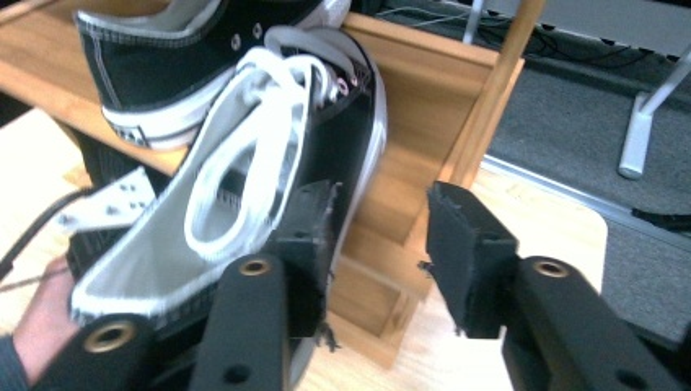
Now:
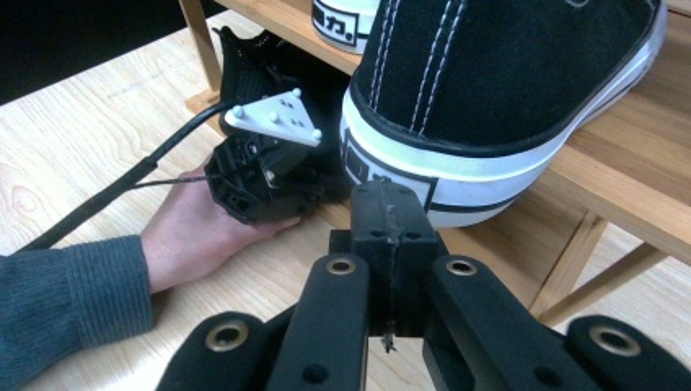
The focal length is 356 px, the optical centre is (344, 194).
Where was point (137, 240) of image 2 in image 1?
[9, 339]
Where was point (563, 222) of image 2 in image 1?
hidden
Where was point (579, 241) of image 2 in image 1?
hidden
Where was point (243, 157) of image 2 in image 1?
[98, 240]
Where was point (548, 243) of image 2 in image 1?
hidden
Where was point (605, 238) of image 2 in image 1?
hidden
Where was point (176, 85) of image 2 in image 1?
[53, 159]
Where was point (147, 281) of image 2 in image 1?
[24, 376]
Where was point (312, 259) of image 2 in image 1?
hidden
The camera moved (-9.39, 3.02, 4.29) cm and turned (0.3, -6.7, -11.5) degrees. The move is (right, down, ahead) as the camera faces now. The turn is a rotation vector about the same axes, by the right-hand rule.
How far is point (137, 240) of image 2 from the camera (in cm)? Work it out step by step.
Same point in image 1: (9, 339)
Lens distortion: small
Corrected for the turn = (9, 339) rotated by (-0.3, 6.7, 11.5) degrees = (60, 268)
Disparity in x = 60 - 137 = -77 px
Pixels from centre = 60 - 344 = -284 px
Depth = (focal length × move right - pixels from centre × move ahead) / disparity = (356 × (-9.39) - (-284) × 4.29) / (-77) = (-3342.84 - (-1218.36)) / (-77) = -2124.48 / (-77) = 27.6 cm
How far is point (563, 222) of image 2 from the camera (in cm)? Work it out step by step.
Same point in image 1: hidden, so can't triangulate
Depth by eye ≈ 35.6 cm
